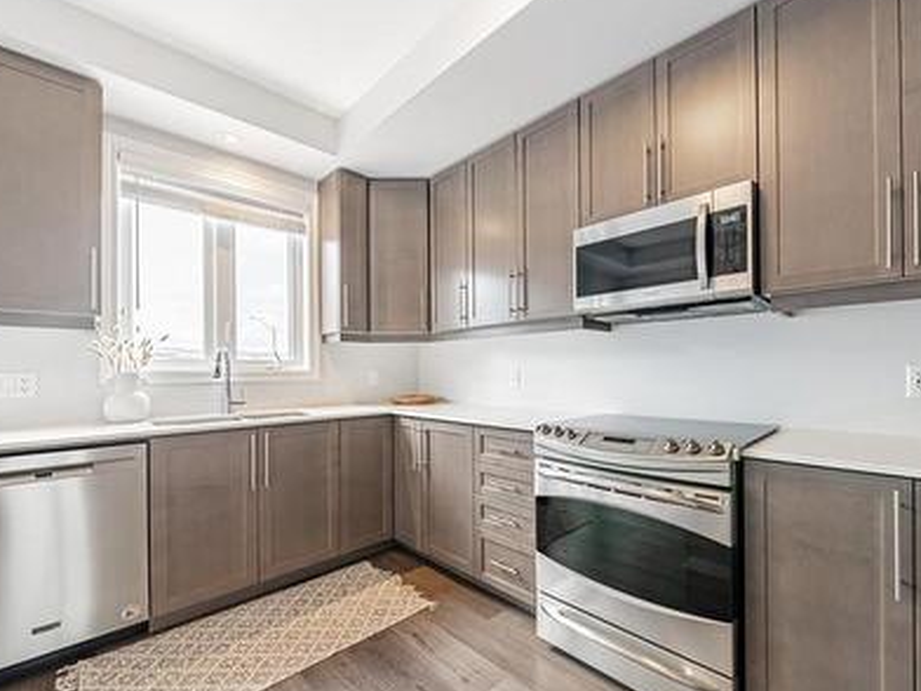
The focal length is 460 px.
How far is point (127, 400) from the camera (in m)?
2.258
